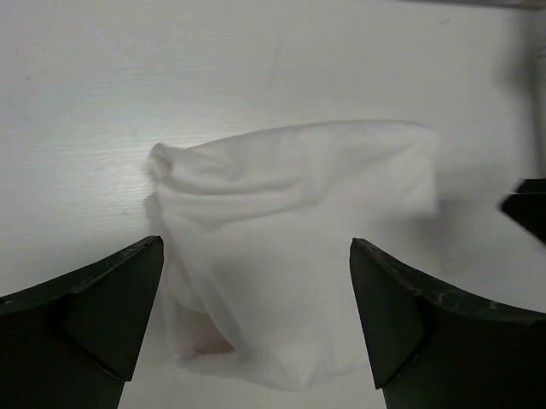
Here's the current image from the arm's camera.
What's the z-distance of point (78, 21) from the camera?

About 275 millimetres from the camera.

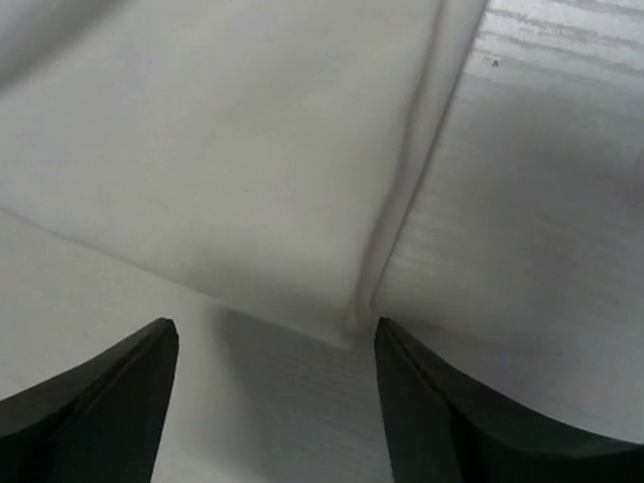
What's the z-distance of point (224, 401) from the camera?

About 173 millimetres from the camera.

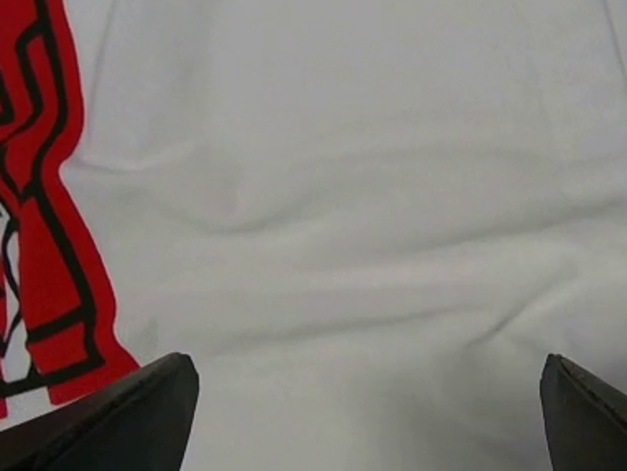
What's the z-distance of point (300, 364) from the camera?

About 254 millimetres from the camera.

